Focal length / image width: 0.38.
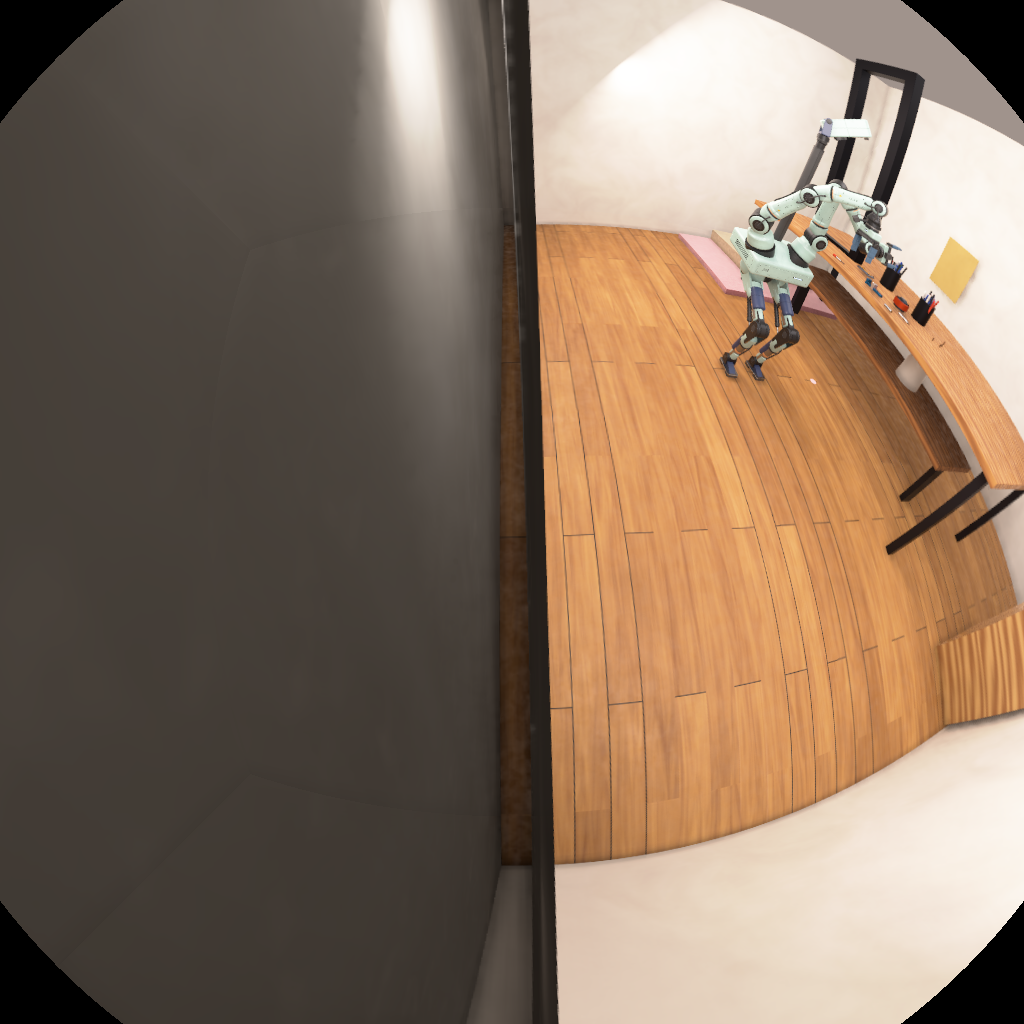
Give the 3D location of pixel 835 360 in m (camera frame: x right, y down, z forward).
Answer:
(2.380, -1.115, 1.995)

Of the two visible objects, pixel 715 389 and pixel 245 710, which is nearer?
pixel 245 710

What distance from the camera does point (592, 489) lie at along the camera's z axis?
5.070 ft

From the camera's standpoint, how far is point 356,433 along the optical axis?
21.6cm

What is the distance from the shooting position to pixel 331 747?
15.5 cm

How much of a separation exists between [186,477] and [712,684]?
147.0cm

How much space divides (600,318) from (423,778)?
240.1 cm

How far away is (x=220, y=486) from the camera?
102 millimetres

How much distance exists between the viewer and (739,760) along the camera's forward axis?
1002 mm

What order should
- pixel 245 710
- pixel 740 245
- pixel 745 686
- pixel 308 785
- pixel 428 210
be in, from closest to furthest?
1. pixel 245 710
2. pixel 308 785
3. pixel 428 210
4. pixel 745 686
5. pixel 740 245

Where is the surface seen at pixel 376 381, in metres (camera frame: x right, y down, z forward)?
(-0.093, -0.090, 0.246)

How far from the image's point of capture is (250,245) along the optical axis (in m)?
0.098

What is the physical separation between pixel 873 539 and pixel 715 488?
0.984 m

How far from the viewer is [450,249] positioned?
49.5cm

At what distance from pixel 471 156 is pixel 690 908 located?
1914 millimetres

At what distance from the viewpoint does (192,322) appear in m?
0.080

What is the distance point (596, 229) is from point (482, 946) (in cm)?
438.2

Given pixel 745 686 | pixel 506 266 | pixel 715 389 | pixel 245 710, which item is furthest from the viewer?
pixel 506 266

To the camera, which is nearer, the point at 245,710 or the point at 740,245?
the point at 245,710

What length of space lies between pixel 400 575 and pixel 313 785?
0.180 meters

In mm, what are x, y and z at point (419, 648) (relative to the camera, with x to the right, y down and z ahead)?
(-84, 124, 331)

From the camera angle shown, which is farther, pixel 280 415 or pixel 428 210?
pixel 428 210

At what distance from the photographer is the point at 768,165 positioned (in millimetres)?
2010
